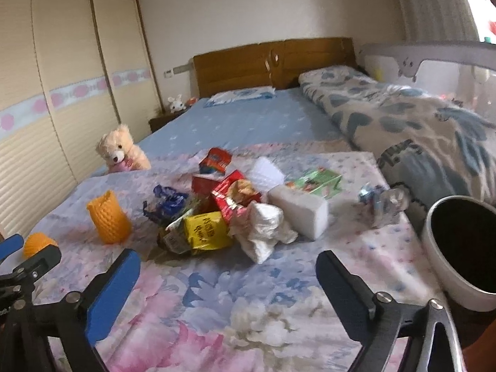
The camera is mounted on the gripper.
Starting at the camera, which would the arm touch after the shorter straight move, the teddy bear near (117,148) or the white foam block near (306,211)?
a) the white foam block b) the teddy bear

a

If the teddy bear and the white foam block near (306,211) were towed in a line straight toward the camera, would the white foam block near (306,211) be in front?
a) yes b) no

a

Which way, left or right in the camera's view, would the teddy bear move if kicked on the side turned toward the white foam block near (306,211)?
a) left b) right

a

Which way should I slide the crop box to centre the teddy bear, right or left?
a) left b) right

a

